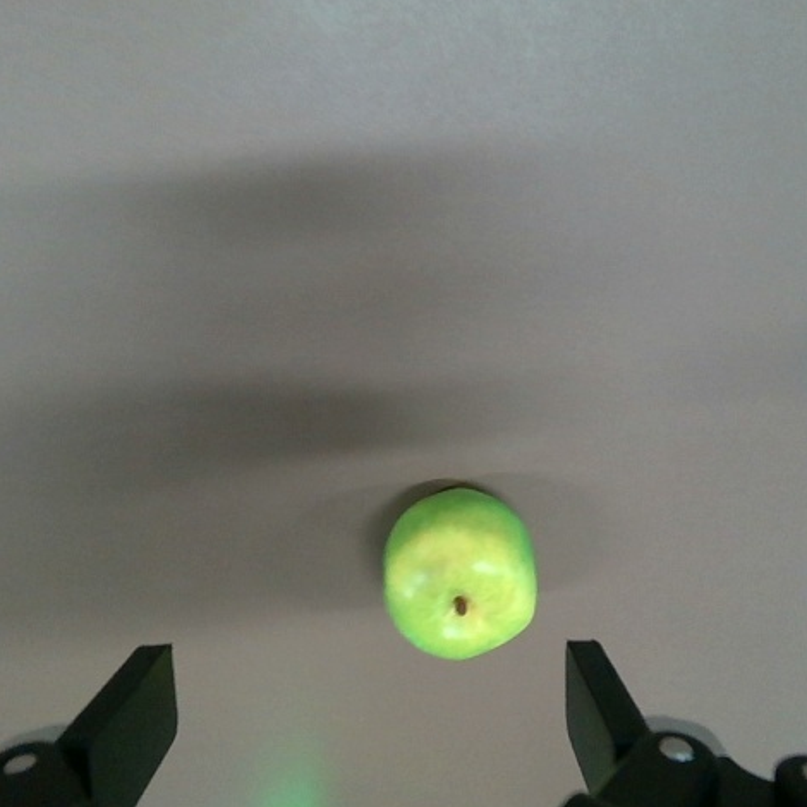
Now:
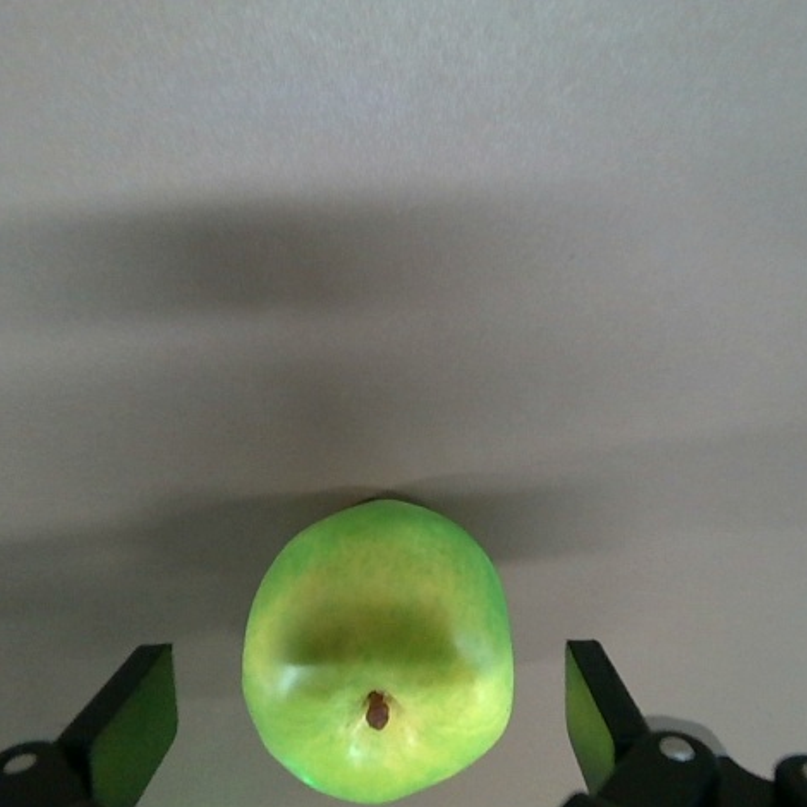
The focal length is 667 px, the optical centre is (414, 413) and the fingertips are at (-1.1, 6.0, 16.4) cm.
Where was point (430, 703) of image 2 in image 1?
[490, 601]
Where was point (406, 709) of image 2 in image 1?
[477, 605]
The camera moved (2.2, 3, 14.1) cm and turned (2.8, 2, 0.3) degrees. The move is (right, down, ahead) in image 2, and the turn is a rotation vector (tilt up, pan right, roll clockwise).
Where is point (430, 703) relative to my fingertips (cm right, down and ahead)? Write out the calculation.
Same point in image 1: (490, 601)
Lens distortion: small
Without the rotation = (490, 601) rotated by (-2.8, -2, -0.3) degrees = (469, 636)
Shift in y = 636 - 703 = -67 px
Pixels from centre = 636 - 413 = 223 px
Depth = (focal length * move down - pixels from centre * move ahead) / shift = (667 * 3 - 223 * 14.1) / (-67) = (2001 - 3144.3) / (-67) = -1143.3 / (-67) = 17.1 cm
Right of the camera = (x - centre x) * depth / focal length = (430 - 414) * 17.1 / 667 = 0.4 cm
Down from the camera = (y - centre y) * depth / focal length = (703 - 413) * 17.1 / 667 = 7.4 cm
From the fingertips = (right, down, depth) - fingertips = (0.4, 7.4, 17.1) - (-1.1, 6.0, 16.4) = (1.5, 1.4, 0.7) cm
Between the fingers? maybe
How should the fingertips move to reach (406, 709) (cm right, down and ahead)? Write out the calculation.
Same point in image 1: (477, 605)
Lens distortion: small
Without the rotation = (477, 605) rotated by (-2.8, -2, -0.3) degrees = (455, 640)
Shift in y = 640 - 709 = -69 px
Pixels from centre = 640 - 413 = 227 px
Depth = (focal length * move down - pixels from centre * move ahead) / shift = (667 * 3 - 227 * 14.1) / (-69) = (2001 - 3200.7) / (-69) = -1199.7 / (-69) = 17.4 cm
Right of the camera = (x - centre x) * depth / focal length = (406 - 414) * 17.4 / 667 = -0.2 cm
Down from the camera = (y - centre y) * depth / focal length = (709 - 413) * 17.4 / 667 = 7.7 cm
From the fingertips = (right, down, depth) - fingertips = (-0.2, 7.7, 17.4) - (-1.1, 6.0, 16.4) = (0.9, 1.7, 1.0) cm
Between the fingers? no
